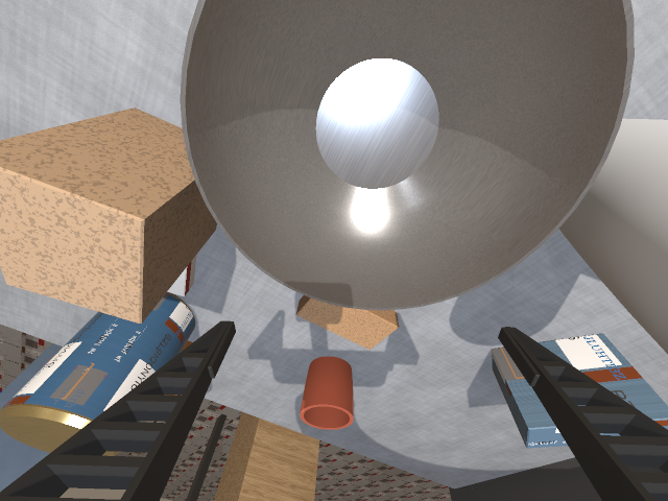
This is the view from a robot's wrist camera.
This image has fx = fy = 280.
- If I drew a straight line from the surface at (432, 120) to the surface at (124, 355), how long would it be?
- Approximately 10.0 inches
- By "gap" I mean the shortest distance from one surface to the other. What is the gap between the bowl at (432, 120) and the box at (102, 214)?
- Approximately 0.5 inches
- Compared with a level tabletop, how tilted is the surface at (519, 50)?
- Approximately 52°
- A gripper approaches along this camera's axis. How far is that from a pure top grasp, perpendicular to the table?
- Approximately 36°
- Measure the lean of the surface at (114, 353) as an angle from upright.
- Approximately 0°
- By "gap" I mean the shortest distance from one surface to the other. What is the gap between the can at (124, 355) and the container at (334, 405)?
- Approximately 4.8 inches
